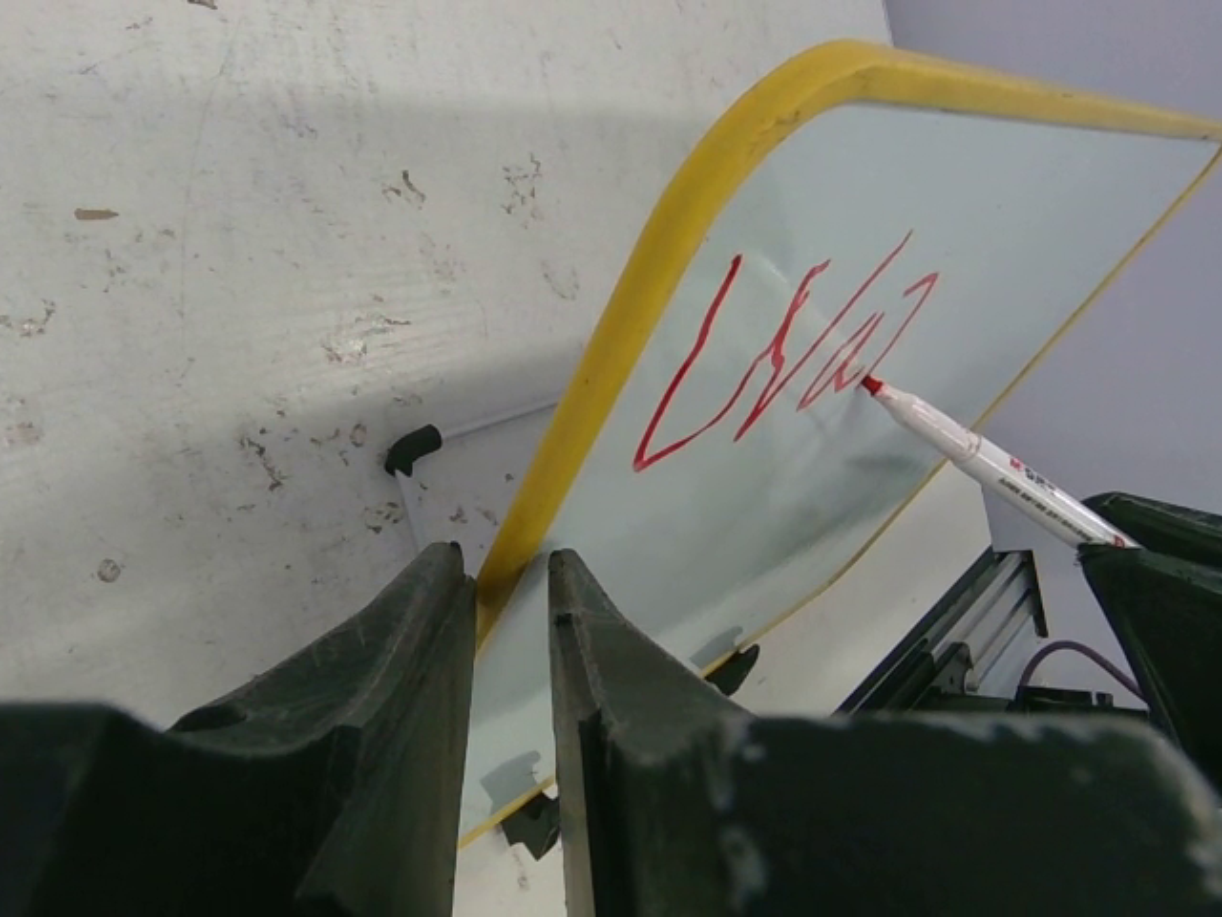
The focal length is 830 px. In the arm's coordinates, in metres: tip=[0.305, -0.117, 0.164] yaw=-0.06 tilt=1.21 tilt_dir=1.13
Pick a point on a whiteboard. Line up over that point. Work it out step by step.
Whiteboard: at (911, 201)
Going straight down, the gripper lands at: (505, 562)
Error right in the image ≈ 0.046 m
Error up in the image ≈ 0.066 m
Image right, in the arm's axes = (cos(yaw), sin(yaw)) = (cos(-0.06), sin(-0.06)) = (0.998, -0.060)
Image up, in the arm's axes = (-sin(yaw), cos(yaw)) = (0.060, 0.998)
Move = error right * image right + error up * image up = 0.046 * (0.998, -0.060) + 0.066 * (0.060, 0.998) = (0.050, 0.063) m
New position = tip + move = (0.305, -0.117) + (0.050, 0.063) = (0.355, -0.054) m
Distance to move = sqrt(0.050^2 + 0.063^2) = 0.080 m
Lined up before the move (within 0.02 m)? 0.080 >= 0.02, so no
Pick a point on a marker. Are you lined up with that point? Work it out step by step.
Marker: at (1053, 507)
Going straight down, the gripper lands at: (505, 562)
Error right in the image ≈ 0.145 m
Error up in the image ≈ 0.018 m
Image right, in the arm's axes = (cos(yaw), sin(yaw)) = (cos(-0.06), sin(-0.06)) = (0.998, -0.060)
Image up, in the arm's axes = (-sin(yaw), cos(yaw)) = (0.060, 0.998)
Move = error right * image right + error up * image up = 0.145 * (0.998, -0.060) + 0.018 * (0.060, 0.998) = (0.146, 0.009) m
New position = tip + move = (0.305, -0.117) + (0.146, 0.009) = (0.451, -0.108) m
Distance to move = sqrt(0.146^2 + 0.009^2) = 0.146 m
Lined up (within 0.02 m)? 0.146 >= 0.02, so no
